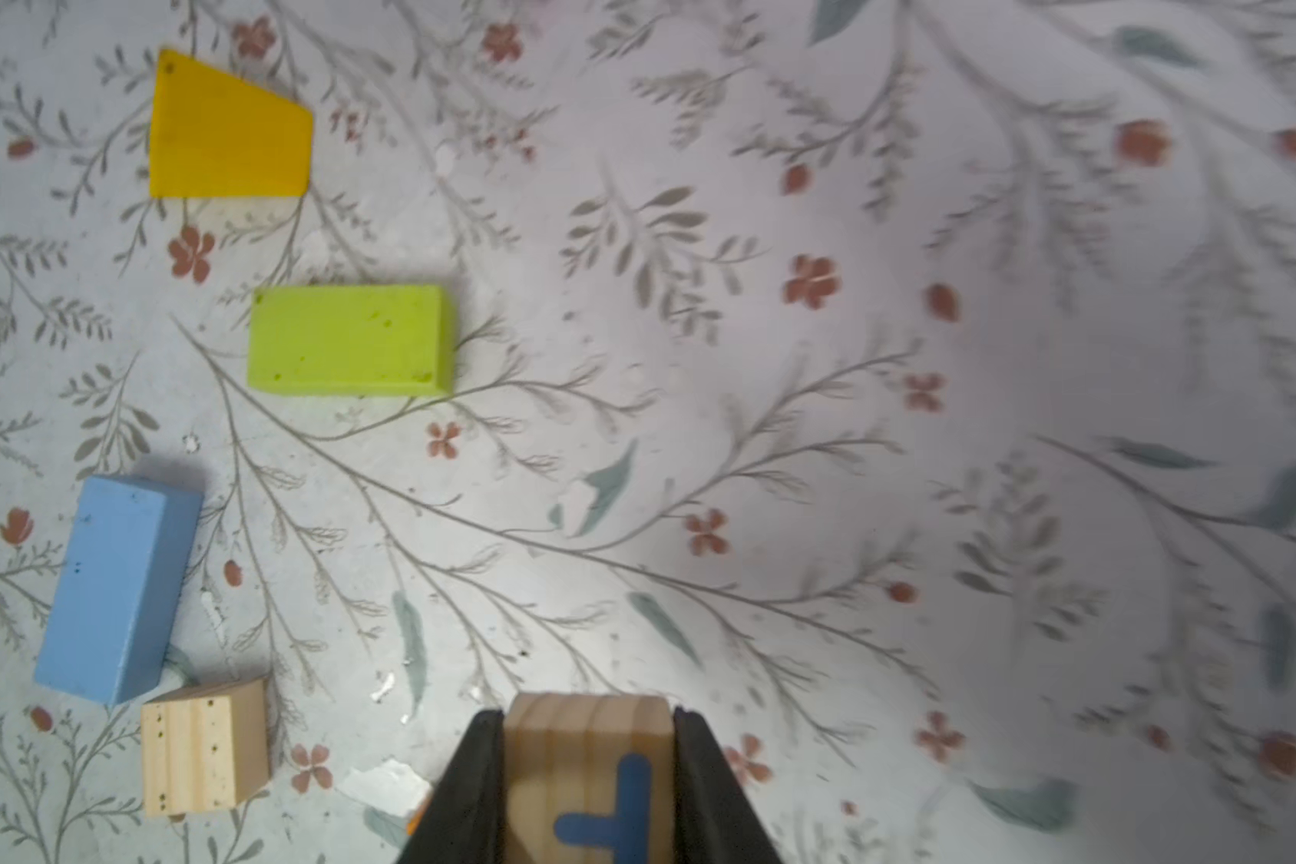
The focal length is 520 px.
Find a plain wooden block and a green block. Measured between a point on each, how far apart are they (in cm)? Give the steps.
Plain wooden block: pixel (203, 727), depth ≈ 14.9 cm
Green block: pixel (336, 337), depth ≈ 15.5 cm
Difference across the image ≈ 11.3 cm
Depth difference = 15.5 - 14.9 = 0.6 cm
Distance = √(difference across the image² + depth difference²) = √(11.3² + 0.6²) = 11.3 cm
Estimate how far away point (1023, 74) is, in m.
0.160
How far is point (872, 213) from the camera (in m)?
0.161
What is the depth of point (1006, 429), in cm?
15.2
